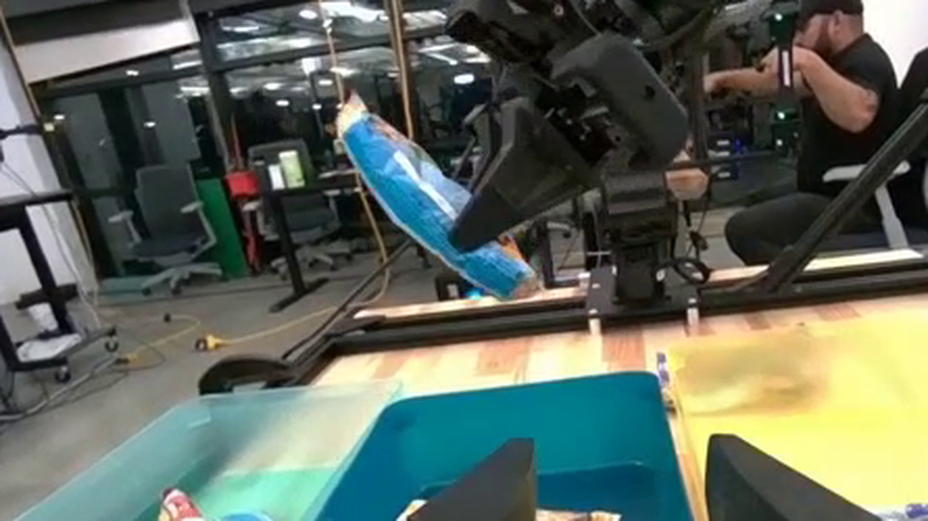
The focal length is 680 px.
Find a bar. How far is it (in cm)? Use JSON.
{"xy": [416, 188], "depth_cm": 33.7}
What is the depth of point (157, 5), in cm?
418.9
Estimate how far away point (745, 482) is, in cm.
8.7
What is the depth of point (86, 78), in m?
4.29
